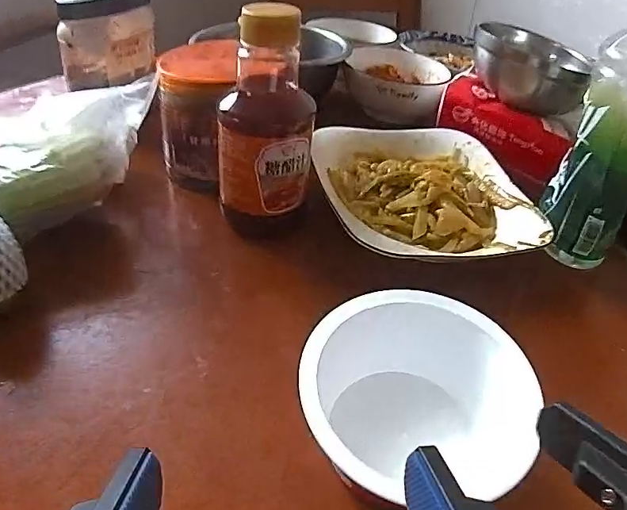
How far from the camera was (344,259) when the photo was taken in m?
0.328

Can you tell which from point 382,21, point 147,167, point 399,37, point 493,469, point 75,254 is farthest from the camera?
point 382,21

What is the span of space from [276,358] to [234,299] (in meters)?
0.050

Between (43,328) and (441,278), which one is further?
(441,278)

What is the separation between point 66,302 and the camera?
0.276m

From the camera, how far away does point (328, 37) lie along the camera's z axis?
50.9 cm

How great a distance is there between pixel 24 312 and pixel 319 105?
0.362 m

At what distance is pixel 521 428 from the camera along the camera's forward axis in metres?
0.190

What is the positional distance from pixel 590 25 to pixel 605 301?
70.4 centimetres

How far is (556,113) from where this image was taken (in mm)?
382

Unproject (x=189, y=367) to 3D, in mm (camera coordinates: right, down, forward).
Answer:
(-67, 60, 252)

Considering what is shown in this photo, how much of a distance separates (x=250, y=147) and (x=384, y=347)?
5.59 inches

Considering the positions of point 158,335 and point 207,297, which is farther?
point 207,297

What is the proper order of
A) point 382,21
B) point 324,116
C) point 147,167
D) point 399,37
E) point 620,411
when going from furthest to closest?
point 382,21 → point 399,37 → point 324,116 → point 147,167 → point 620,411

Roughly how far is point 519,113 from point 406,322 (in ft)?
0.859

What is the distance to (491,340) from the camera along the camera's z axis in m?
0.220

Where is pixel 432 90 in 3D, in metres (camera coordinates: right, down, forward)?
(0.114, -0.160, 0.441)

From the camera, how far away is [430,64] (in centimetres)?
49.8

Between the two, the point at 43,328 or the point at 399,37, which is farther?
the point at 399,37

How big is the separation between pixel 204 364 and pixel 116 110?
0.178 m

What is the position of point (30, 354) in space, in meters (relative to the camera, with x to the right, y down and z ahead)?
(-0.164, 0.053, 0.244)

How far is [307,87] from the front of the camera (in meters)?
0.462

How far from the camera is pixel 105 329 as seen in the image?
264mm
